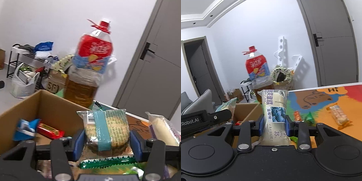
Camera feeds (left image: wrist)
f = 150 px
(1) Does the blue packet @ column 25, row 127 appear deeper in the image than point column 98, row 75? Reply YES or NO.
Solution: NO
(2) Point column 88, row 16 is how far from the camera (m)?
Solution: Point column 88, row 16 appears at a camera distance of 1.784 metres.
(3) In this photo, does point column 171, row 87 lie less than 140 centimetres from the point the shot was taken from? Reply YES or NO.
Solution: NO
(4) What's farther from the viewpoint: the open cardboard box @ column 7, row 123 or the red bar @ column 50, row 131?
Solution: Of the pair the open cardboard box @ column 7, row 123 and the red bar @ column 50, row 131, the one farther out is the red bar.
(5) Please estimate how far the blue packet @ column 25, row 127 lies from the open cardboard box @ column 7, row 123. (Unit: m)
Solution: The real-world distance between the blue packet @ column 25, row 127 and the open cardboard box @ column 7, row 123 is approximately 0.046 metres.
